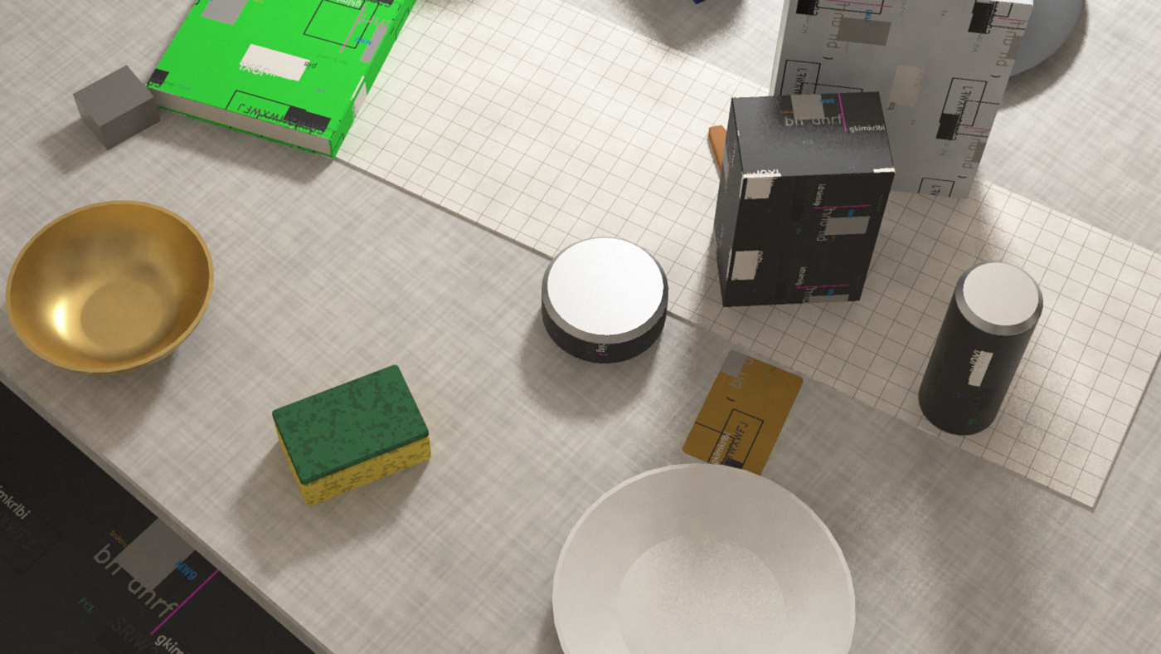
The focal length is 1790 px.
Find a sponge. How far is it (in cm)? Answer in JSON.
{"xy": [352, 434], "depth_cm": 113.0}
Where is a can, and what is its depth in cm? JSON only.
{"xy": [604, 300], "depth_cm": 118.6}
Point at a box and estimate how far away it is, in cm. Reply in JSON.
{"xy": [800, 197], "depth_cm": 112.2}
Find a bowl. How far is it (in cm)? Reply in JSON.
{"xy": [109, 287], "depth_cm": 122.4}
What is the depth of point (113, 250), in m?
1.229
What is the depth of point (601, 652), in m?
1.082
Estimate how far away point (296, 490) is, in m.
1.149
